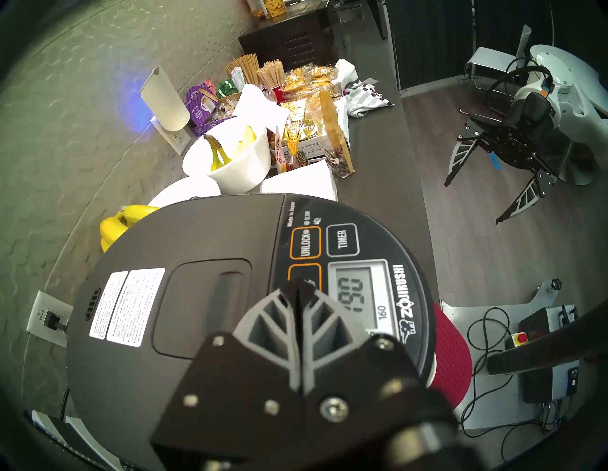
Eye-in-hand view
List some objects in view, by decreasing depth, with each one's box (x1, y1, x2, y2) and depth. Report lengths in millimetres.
1. white chair: [463, 25, 531, 84], 1346 mm
2. snack package: [263, 0, 287, 18], 815 mm
3. snack package: [284, 67, 306, 95], 780 mm
4. black microwave: [239, 0, 344, 71], 744 mm
5. snack package: [217, 79, 238, 98], 711 mm
6. purple snack box: [184, 83, 218, 127], 640 mm
7. white wall outlet: [150, 116, 191, 155], 588 mm
8. snack package: [275, 127, 291, 174], 587 mm
9. snack package: [319, 90, 355, 179], 576 mm
10. yellow banana: [242, 126, 256, 150], 575 mm
11. white bowl: [182, 117, 271, 195], 500 mm
12. white bowl: [148, 176, 221, 207], 460 mm
13. yellow banana: [203, 134, 232, 171], 432 mm
14. yellow banana: [122, 205, 158, 227], 365 mm
15. yellow banana: [100, 211, 128, 252], 340 mm
16. red mat: [430, 303, 472, 409], 308 mm

